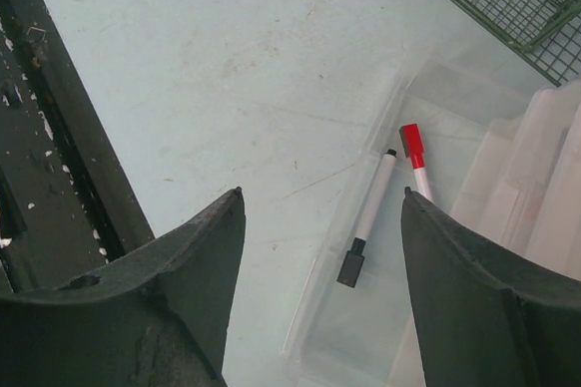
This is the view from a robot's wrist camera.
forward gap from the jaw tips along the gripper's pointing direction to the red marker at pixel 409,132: 5.2 in
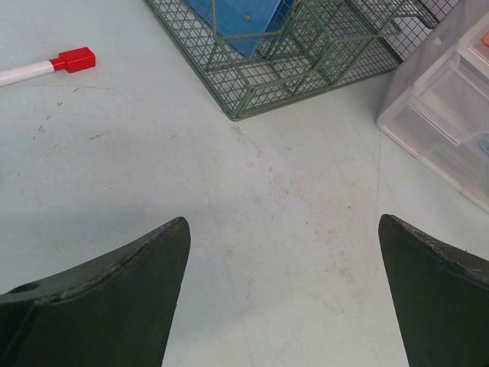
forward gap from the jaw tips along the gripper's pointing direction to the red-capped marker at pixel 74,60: 6.5 in
